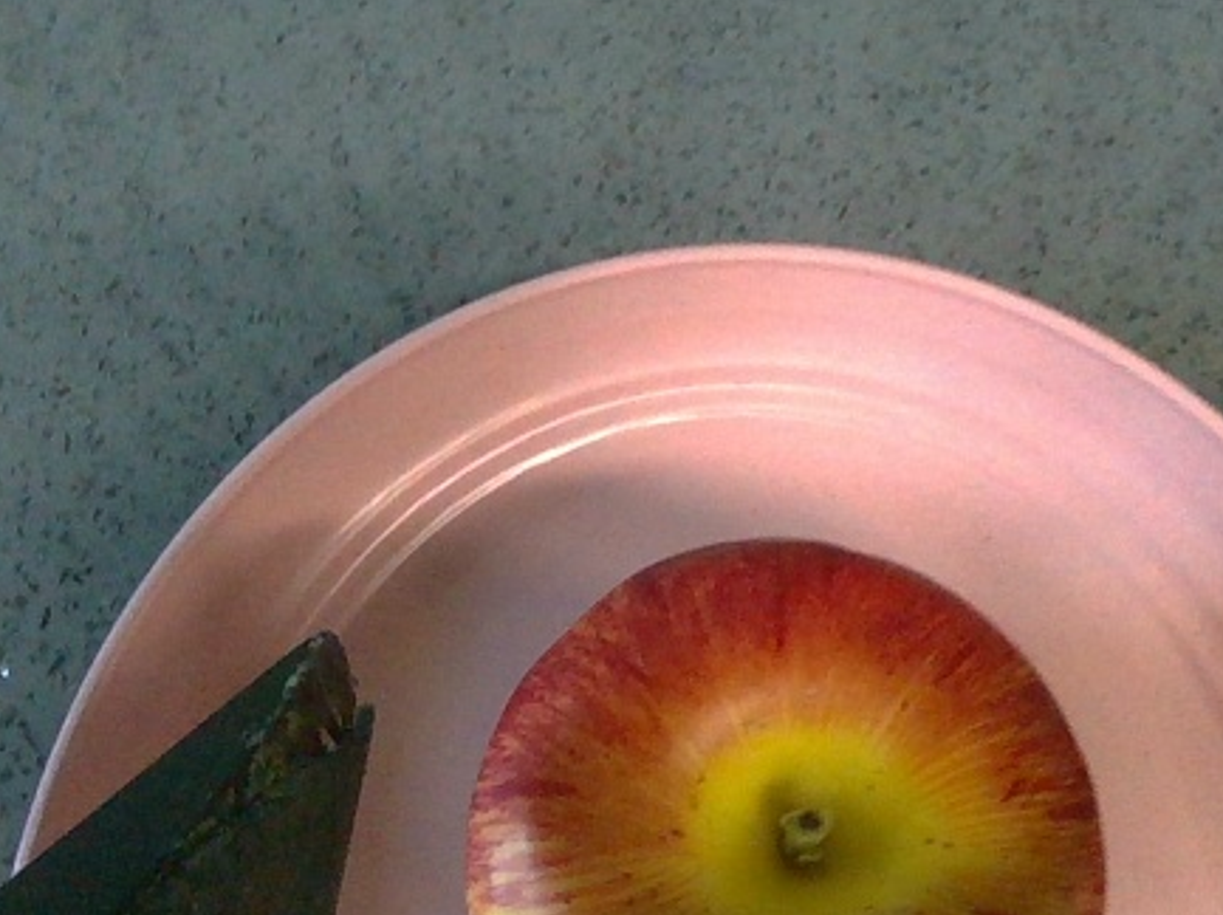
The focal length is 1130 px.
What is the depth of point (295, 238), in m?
0.23
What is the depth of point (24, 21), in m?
0.26
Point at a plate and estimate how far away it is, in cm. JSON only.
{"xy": [611, 416], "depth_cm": 18.8}
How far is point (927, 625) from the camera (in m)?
0.12
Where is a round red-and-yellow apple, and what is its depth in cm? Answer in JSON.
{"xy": [789, 817], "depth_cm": 11.0}
